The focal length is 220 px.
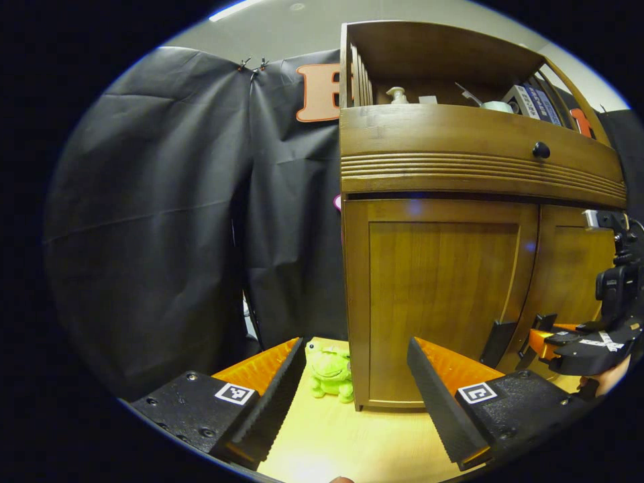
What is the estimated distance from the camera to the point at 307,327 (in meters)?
0.762

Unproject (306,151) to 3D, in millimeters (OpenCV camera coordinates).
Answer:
(-62, -333, 652)

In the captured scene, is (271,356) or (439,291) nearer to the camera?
(271,356)

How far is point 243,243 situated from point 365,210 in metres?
0.474

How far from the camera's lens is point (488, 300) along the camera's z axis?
0.756 ft

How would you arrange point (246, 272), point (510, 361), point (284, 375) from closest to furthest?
point (284, 375)
point (510, 361)
point (246, 272)

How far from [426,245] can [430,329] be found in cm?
15.4

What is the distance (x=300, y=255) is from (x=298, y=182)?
0.864 ft

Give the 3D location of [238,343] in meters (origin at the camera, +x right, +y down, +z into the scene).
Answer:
(-0.307, 0.392, 0.633)

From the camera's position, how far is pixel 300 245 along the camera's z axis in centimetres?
67.8

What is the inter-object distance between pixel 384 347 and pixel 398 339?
34 millimetres

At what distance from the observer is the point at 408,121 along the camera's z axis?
8.60 inches

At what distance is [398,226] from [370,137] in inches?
5.40

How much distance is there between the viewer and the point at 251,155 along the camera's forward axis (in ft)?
2.014

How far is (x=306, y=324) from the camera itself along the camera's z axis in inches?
29.91

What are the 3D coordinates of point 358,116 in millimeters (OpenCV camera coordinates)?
(41, -193, 243)

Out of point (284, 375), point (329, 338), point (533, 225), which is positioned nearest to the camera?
point (284, 375)

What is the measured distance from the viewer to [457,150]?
0.660ft

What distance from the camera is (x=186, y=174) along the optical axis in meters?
0.441

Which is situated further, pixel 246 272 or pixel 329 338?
pixel 329 338

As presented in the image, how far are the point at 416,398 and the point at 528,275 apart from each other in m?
0.368

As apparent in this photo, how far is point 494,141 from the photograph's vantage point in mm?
177

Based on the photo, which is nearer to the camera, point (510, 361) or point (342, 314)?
point (510, 361)
